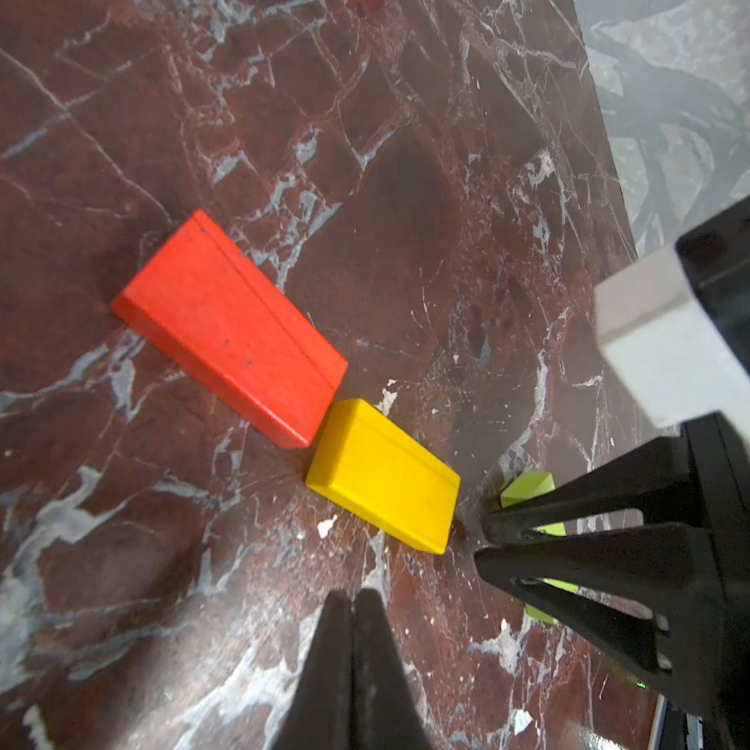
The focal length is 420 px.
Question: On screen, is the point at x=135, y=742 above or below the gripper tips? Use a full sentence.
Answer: In the image, the point at x=135, y=742 is below the gripper tips.

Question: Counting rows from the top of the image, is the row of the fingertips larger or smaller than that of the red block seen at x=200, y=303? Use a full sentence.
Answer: The row number is larger for the fingertips.

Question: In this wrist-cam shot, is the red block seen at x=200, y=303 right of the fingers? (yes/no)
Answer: no

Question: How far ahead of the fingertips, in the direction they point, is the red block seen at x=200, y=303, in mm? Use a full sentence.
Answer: Measured along the approach axis, the fingertips are short of the red block seen at x=200, y=303 by 37 mm.

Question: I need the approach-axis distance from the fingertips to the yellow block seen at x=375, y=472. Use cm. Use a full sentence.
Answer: The yellow block seen at x=375, y=472 lies ahead of the gripper tips, along the gripper axis, by 4.5 cm.

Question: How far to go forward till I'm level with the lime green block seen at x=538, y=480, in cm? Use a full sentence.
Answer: In the pointing direction, the distance still to close between the jaws and the lime green block seen at x=538, y=480 is 10.5 cm.

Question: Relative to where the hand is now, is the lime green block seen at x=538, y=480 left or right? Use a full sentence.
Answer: To grasp the lime green block seen at x=538, y=480, the jaws have to slide right.

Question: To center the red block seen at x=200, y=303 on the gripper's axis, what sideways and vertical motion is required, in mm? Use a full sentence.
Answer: The gripper should go 38 mm to the left and 56 mm up.

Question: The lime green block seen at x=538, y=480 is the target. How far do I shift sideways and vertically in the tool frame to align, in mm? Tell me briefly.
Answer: You'd move 94 mm to the right and 53 mm down.

